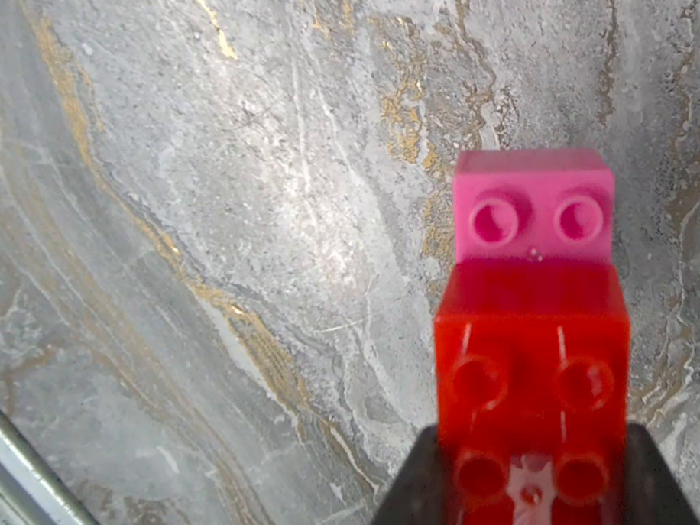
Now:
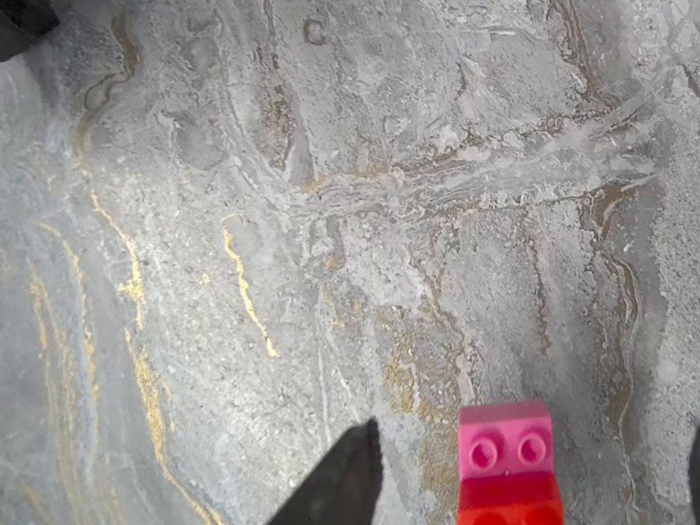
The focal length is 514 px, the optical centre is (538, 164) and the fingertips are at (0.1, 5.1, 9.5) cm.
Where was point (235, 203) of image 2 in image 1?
out of view
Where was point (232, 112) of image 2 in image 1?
out of view
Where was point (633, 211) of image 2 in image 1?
out of view
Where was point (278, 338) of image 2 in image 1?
[235, 32]
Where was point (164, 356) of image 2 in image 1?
[75, 29]
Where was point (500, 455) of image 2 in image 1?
[524, 225]
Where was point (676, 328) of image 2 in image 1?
out of view
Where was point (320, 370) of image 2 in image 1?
[295, 87]
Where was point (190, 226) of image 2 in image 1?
out of view
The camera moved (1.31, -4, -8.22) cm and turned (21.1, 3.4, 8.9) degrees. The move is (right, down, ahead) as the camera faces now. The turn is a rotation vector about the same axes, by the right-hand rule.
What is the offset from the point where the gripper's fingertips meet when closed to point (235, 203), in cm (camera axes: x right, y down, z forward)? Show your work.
Match in image 1: out of view, so can't triangulate
Depth ≈ 25.5 cm
Right of the camera = (x − centre x) × depth / focal length = (235 − 538) × 25.5 / 514 = -15.0 cm
Down from the camera = (y − centre y) × depth / focal length = (203 − 164) × 25.5 / 514 = 1.9 cm
Offset = (right, down, depth) − fingertips = (-15.0, 1.9, 25.5) − (0.1, 5.1, 9.5) = (-15.1, -3.2, 16.0) cm
Would the fingertips close on that exact spot? no
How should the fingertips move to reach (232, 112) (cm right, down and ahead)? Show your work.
Match in image 1: out of view, so can't triangulate
Depth ≈ 25.9 cm
Right of the camera ≈ -15.4 cm
Down from the camera ≈ -2.4 cm
Offset = (right, down, depth) − fingertips = (-15.4, -2.4, 25.9) − (0.1, 5.1, 9.5) = (-15.5, -7.5, 16.4) cm
Would the fingertips close on that exact spot? no
